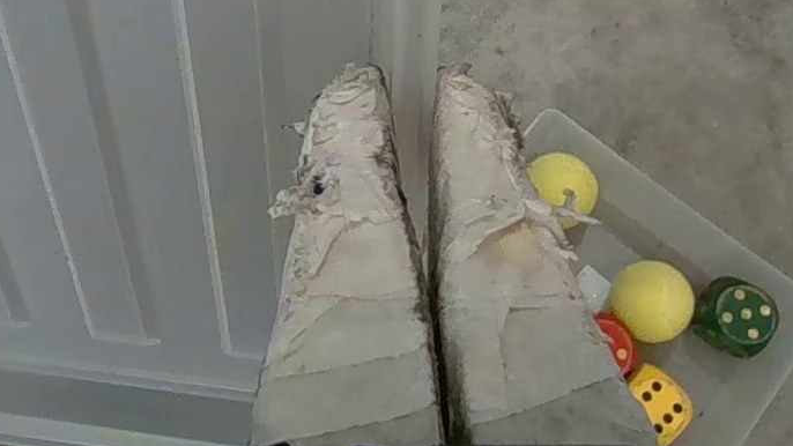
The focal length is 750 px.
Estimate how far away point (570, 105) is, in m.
0.703
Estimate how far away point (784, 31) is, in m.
0.712
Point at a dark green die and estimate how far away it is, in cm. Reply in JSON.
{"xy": [736, 316], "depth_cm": 58.3}
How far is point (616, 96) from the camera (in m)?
0.703
